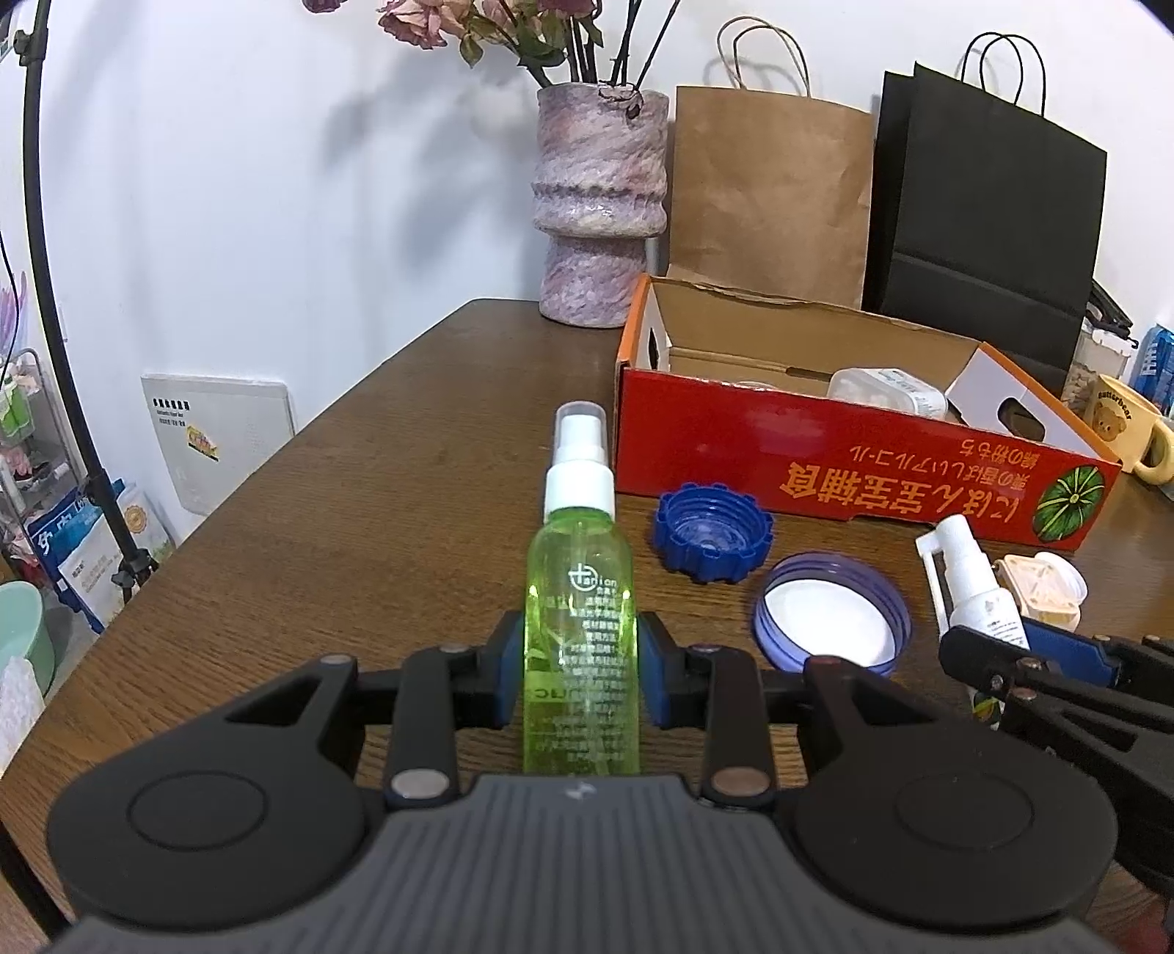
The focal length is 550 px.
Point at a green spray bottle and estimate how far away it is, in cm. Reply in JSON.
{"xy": [580, 684], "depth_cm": 12.8}
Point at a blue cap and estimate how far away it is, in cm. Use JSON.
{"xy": [711, 531], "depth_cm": 24.4}
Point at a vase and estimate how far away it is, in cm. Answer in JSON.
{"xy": [601, 180], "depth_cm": 42.7}
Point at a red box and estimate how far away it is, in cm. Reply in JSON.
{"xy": [695, 419], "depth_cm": 25.4}
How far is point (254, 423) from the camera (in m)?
0.814
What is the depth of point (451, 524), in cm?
26.0
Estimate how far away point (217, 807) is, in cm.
4.6
